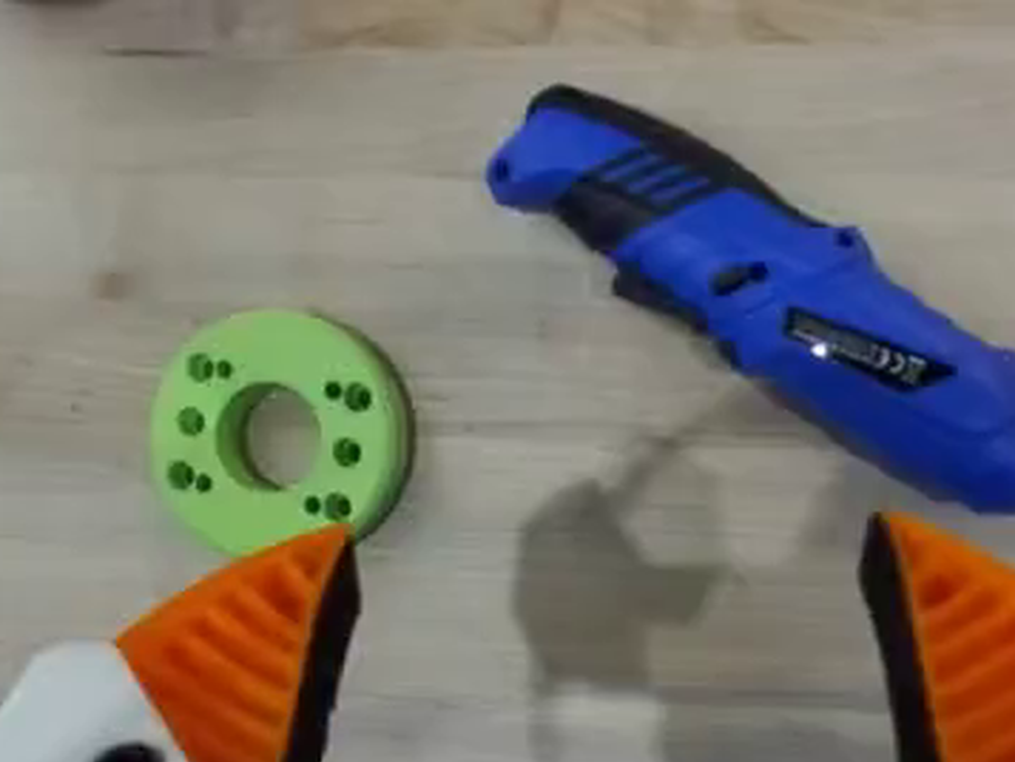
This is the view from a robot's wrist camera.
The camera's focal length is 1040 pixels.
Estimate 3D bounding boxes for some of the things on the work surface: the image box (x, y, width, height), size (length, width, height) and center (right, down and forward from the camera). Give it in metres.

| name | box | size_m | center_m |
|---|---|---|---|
| green plastic ring | [151, 310, 261, 247] | [0.091, 0.080, 0.021] | [-0.078, 0.018, 0.376] |

